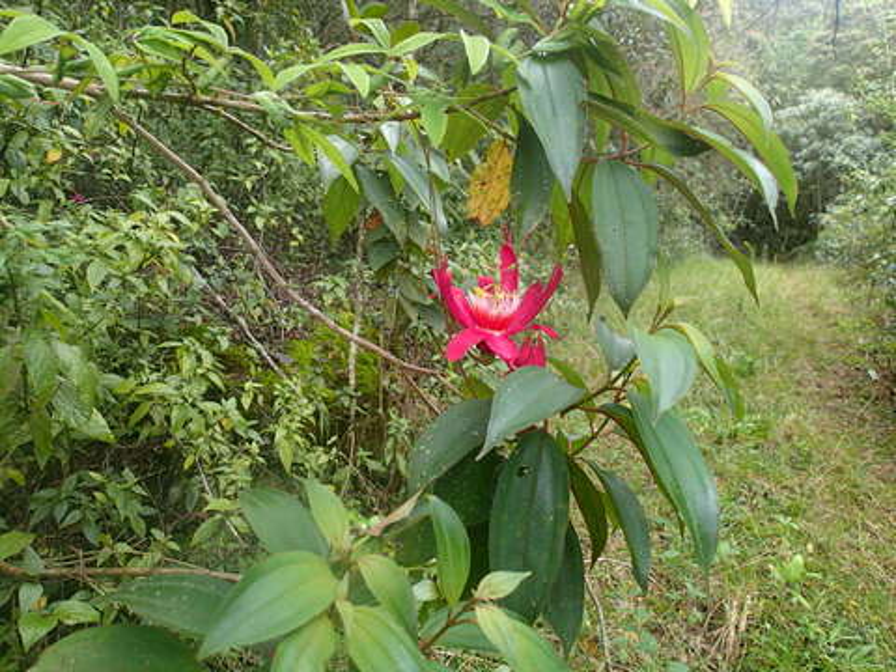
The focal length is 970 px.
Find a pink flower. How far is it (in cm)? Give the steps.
Position in the image: (497, 312)
Edge pixels: (439, 294), (555, 333)
Apparent span = sqrt((555 - 439)**2 + (333 - 294)**2) = 122 px
Actual span ~ 9.4 cm
Depth = focal length * actual span / apparent span = 970 * 9.4 / 122 = 74.7 cm
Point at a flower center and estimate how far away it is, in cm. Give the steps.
Position in the image: (493, 307)
Edge pixels: (471, 305), (516, 308)
Apparent span = sqrt((516 - 471)**2 + (308 - 305)**2) = 45 px
Actual span ~ 3.5 cm
Depth = focal length * actual span / apparent span = 970 * 3.5 / 45 = 75.4 cm
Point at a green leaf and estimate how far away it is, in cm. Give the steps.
Position in the image: (531, 519)
Edge pixels: (523, 615), (538, 432)
Apparent span = sqrt((538 - 523)**2 + (615 - 432)**2) = 184 px
Actual span ~ 12.5 cm
Depth = focal length * actual span / apparent span = 970 * 12.5 / 184 = 65.9 cm
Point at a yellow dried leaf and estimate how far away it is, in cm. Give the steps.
Position in the image: (491, 185)
Edge pixels: (480, 223), (503, 140)
Apparent span = sqrt((503 - 480)**2 + (223 - 140)**2) = 86 px
Actual span ~ 7.1 cm
Depth = focal length * actual span / apparent span = 970 * 7.1 / 86 = 80.1 cm
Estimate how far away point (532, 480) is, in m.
0.667
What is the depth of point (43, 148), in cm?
109.3
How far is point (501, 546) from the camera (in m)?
0.651
